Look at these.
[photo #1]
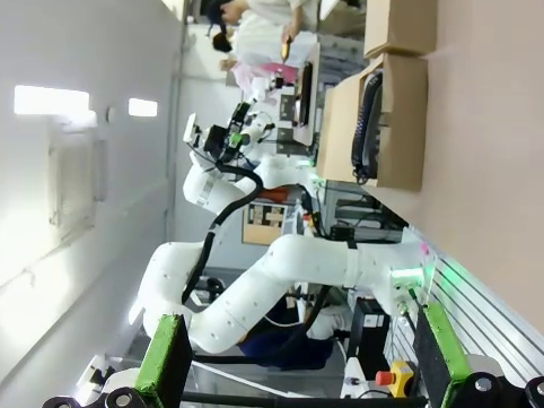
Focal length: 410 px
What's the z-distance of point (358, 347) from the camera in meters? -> About 2.22 m
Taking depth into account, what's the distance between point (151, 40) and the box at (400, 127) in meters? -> About 4.57 m
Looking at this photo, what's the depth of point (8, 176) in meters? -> About 2.13 m
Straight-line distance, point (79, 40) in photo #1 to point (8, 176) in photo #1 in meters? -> About 1.33 m
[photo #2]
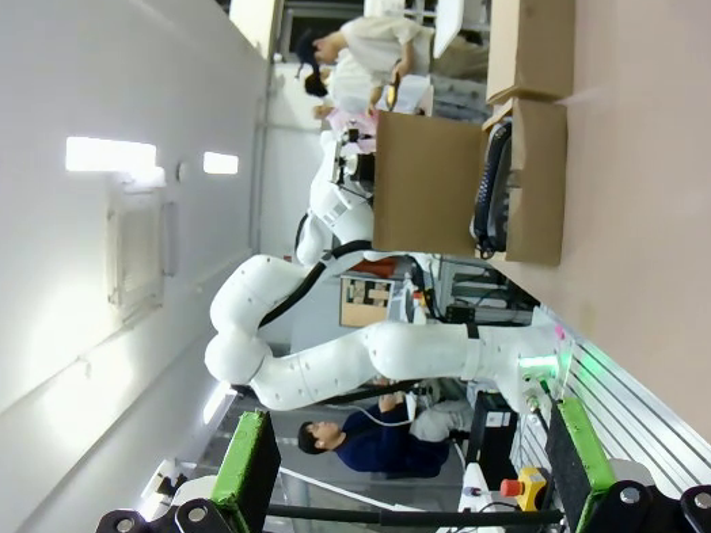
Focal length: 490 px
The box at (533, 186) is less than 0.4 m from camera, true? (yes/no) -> No
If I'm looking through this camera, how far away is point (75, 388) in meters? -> About 2.33 m
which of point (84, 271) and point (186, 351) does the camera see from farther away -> Point (186, 351)
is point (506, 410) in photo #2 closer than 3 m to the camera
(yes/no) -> Yes
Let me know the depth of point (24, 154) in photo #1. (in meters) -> About 2.29 m
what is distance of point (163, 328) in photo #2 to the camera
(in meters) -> About 3.53 m
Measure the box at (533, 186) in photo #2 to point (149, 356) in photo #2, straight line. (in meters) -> About 3.22 m
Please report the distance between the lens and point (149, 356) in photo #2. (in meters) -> About 3.30 m
